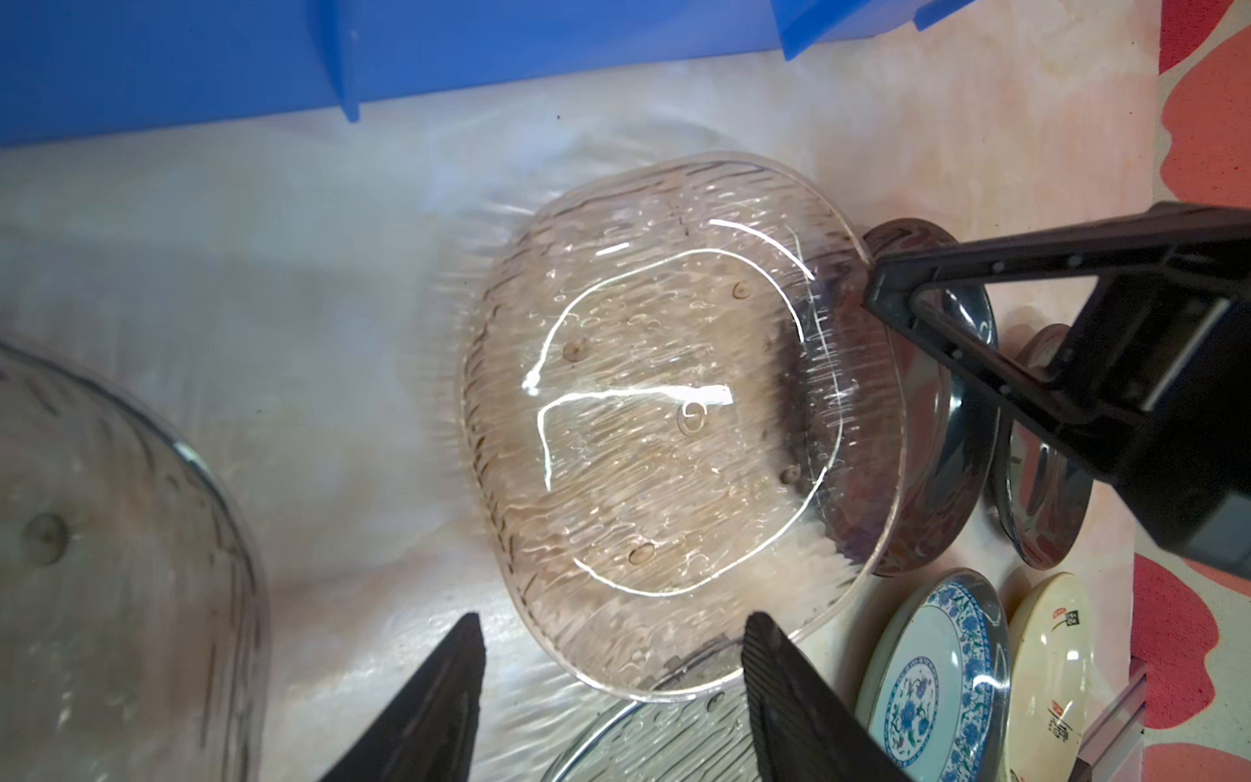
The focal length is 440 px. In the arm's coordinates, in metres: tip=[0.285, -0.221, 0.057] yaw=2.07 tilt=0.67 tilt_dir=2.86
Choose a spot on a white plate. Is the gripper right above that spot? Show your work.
White plate: at (1049, 628)
Spot straight below the gripper: (538, 559)
Error right in the image ≈ 0.397 m
Error up in the image ≈ -0.124 m
Image right, in the arm's axes = (cos(yaw), sin(yaw)) = (cos(2.07), sin(2.07)) = (-0.479, 0.878)
Image up, in the arm's axes = (-sin(yaw), cos(yaw)) = (-0.878, -0.479)
Move = error right × image right + error up × image up = 0.397 × (-0.479, 0.878) + (-0.124) × (-0.878, -0.479) = (-0.081, 0.408) m
Target = tip + move = (0.285, -0.221) + (-0.081, 0.408) = (0.204, 0.187) m
Length of the move = √((-0.081)² + 0.408²) = 0.416 m
Lined up (within 0.02 m)? 0.416 ≥ 0.02, so no
